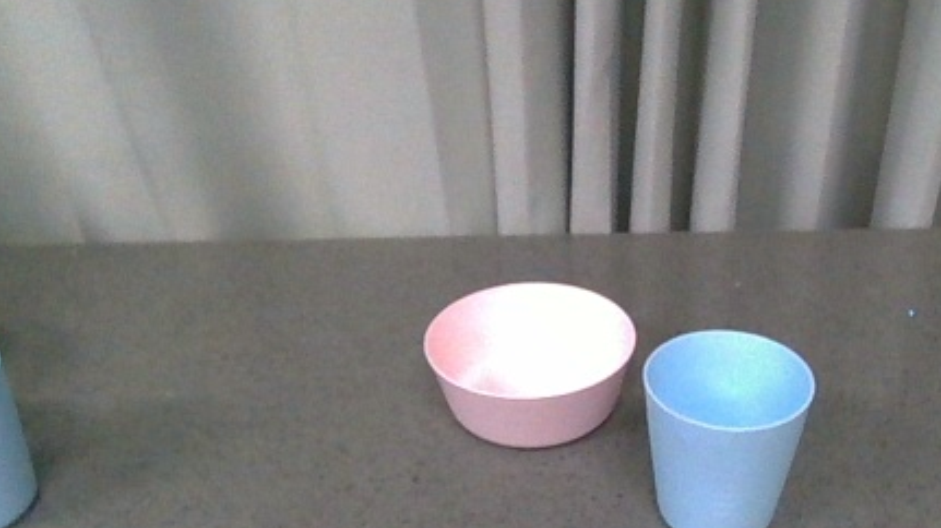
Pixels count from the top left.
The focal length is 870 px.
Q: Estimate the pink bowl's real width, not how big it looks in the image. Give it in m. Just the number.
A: 0.112
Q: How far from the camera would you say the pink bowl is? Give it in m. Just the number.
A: 0.554
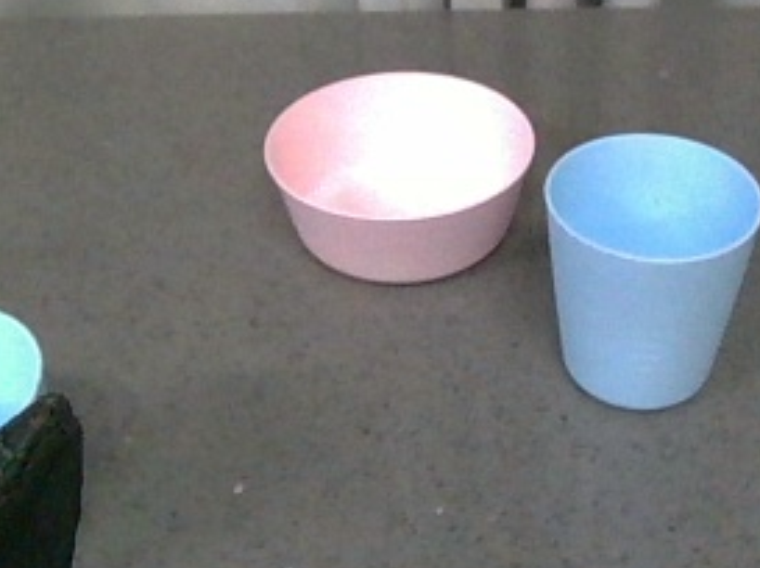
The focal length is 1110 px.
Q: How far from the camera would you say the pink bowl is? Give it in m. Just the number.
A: 0.553
